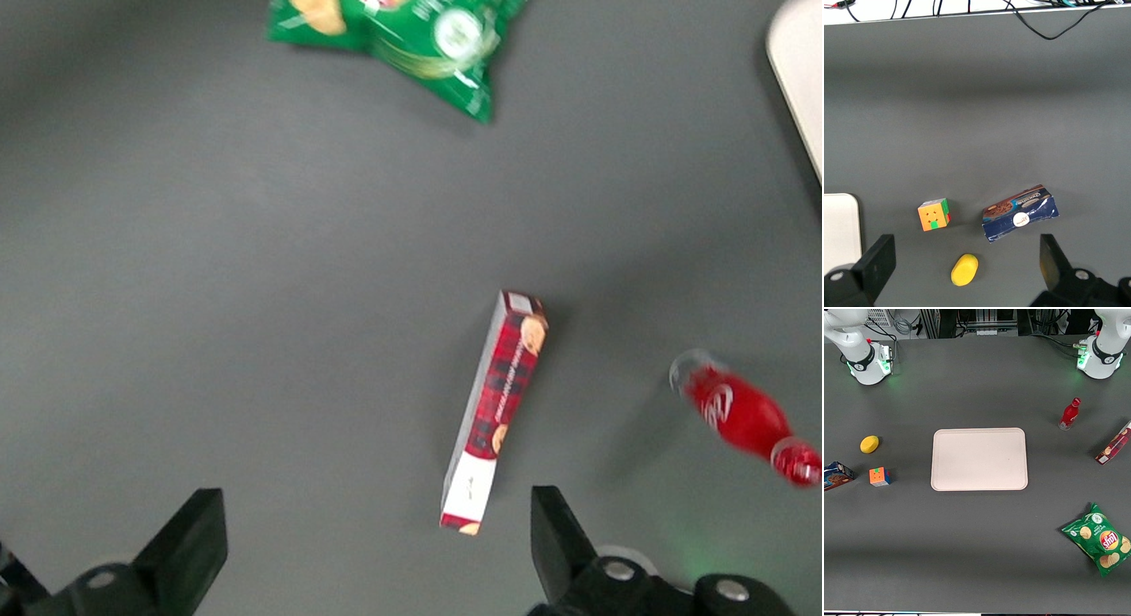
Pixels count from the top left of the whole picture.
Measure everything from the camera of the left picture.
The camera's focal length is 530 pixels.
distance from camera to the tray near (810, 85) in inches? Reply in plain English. Looks like 18.5 inches.
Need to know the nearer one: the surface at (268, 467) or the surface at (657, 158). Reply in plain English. The surface at (657, 158) is closer to the camera.
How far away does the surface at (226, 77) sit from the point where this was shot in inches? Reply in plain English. The depth is 20.2 inches.
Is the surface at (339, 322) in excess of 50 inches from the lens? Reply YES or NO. NO
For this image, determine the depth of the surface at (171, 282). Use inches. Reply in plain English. I'd say 22.5 inches.
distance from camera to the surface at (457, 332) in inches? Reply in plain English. Approximately 22.1 inches.
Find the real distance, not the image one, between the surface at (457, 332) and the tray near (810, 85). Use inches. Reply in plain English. Approximately 15.4 inches.
